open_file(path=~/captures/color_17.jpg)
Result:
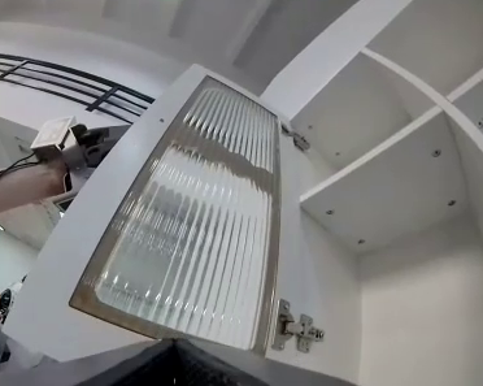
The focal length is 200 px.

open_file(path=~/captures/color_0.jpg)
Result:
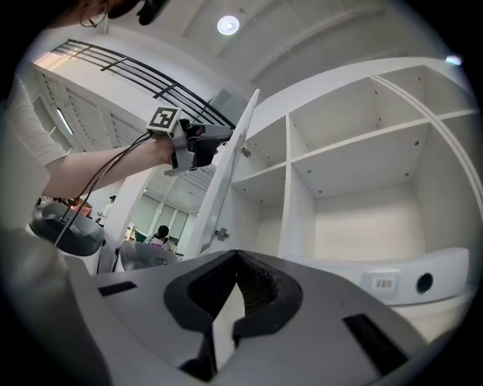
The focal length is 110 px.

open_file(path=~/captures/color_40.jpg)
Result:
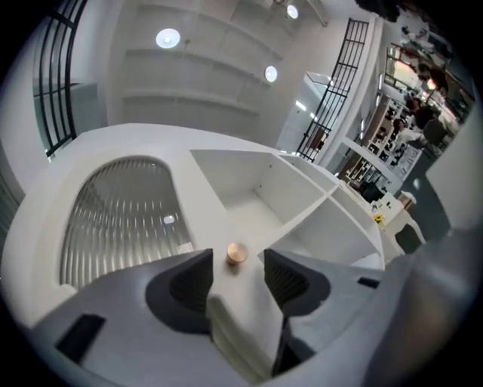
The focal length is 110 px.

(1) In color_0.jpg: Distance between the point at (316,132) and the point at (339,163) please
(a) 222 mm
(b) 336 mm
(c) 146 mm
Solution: (b)
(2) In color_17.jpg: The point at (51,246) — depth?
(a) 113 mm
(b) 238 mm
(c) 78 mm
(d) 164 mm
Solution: (a)
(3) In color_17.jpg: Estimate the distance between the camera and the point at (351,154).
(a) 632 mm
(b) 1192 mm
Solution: (a)
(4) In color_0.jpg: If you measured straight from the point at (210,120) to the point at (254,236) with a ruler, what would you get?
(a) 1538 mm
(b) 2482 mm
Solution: (b)
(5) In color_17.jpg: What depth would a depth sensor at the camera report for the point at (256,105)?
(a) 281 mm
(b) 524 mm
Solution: (b)
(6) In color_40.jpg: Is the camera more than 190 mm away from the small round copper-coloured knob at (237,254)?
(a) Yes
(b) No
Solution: (b)
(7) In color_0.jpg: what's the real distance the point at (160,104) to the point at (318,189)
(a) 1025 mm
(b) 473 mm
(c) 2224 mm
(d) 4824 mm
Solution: (c)
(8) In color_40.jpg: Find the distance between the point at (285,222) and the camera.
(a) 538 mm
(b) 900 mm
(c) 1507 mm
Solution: (a)
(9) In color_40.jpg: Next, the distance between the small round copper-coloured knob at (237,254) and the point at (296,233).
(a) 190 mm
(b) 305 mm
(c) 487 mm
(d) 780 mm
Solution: (c)
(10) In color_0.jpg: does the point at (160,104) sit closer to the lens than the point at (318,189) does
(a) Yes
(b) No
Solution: (b)
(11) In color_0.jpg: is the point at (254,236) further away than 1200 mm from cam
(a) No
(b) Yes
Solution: (a)
